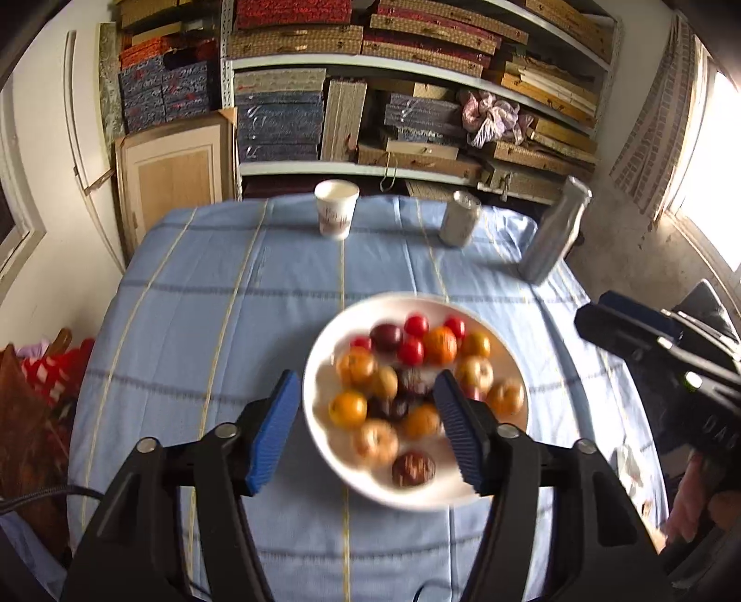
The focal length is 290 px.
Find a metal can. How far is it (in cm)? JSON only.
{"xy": [464, 210], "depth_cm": 45.1}
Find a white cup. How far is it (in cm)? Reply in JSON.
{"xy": [335, 195], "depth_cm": 45.9}
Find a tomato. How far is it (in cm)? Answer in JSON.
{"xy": [410, 354], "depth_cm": 30.1}
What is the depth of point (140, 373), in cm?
26.8
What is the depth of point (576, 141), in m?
1.011
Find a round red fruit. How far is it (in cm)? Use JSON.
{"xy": [454, 322], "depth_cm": 34.3}
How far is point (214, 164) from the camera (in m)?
0.973
